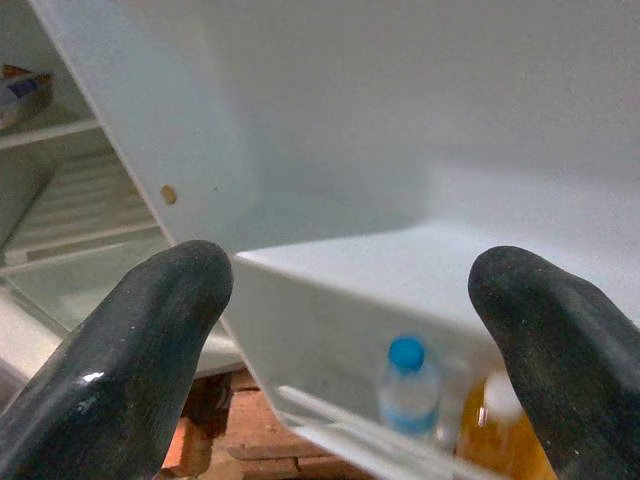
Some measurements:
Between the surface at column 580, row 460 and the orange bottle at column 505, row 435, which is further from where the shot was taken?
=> the orange bottle at column 505, row 435
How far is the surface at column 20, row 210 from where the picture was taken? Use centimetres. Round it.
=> approx. 66 cm
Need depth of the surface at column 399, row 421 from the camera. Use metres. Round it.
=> approx. 0.42 m
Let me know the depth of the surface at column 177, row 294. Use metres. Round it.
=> approx. 0.07 m
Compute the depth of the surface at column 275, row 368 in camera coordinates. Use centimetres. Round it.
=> approx. 45 cm
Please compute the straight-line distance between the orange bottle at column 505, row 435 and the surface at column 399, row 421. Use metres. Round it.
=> approx. 0.10 m
